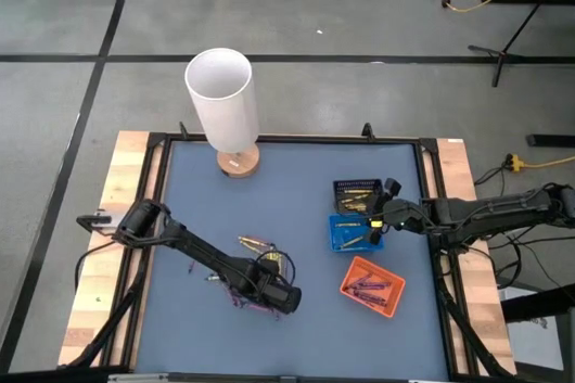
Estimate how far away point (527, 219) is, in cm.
78.8
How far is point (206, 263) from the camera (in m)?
0.708
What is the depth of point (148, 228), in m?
0.701
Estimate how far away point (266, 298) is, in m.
0.784
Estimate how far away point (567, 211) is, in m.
0.722
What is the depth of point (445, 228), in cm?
77.6
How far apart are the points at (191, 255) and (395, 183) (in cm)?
54.5
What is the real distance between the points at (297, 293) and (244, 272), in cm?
19.7
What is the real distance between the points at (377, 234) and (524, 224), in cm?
33.2
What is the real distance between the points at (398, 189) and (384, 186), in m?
0.041
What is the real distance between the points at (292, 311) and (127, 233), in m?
0.437
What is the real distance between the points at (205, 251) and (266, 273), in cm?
16.2
